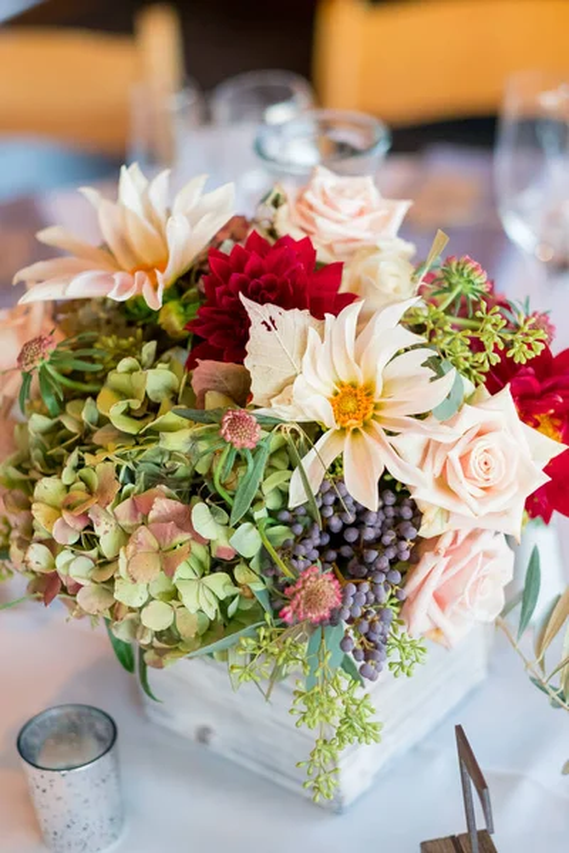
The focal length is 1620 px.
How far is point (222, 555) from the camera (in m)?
0.749
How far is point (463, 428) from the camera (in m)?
0.741
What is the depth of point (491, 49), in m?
1.865
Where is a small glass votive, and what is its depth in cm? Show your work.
Position in the image: (73, 776)
Edges: (61, 705), (87, 852)
Apparent size = sqrt((87 - 61)**2 + (852 - 705)**2) = 149 px
True size ~ 7.6 cm
Distance from the camera = focal length * true size / apparent size = 1620 * 7.6 / 149 = 82.6 cm
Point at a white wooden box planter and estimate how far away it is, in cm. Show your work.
Position in the image: (289, 744)
Edges: (155, 721), (482, 678)
Apparent size = sqrt((482 - 155)**2 + (721 - 678)**2) = 330 px
True size ~ 17.8 cm
Distance from the camera = focal length * true size / apparent size = 1620 * 17.8 / 330 = 87.4 cm
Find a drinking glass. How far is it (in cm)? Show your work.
Position in the image: (246, 121)
Edges: (238, 205), (272, 71)
Apparent size = sqrt((272 - 238)**2 + (205 - 71)**2) = 138 px
True size ~ 12.3 cm
Distance from the camera = focal length * true size / apparent size = 1620 * 12.3 / 138 = 144.4 cm
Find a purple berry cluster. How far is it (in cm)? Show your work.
Position in the image: (359, 562)
Edges: (342, 481), (377, 677)
Apparent size = sqrt((377 - 342)**2 + (677 - 481)**2) = 199 px
True size ~ 9.3 cm
Distance from the camera = focal length * true size / apparent size = 1620 * 9.3 / 199 = 75.7 cm
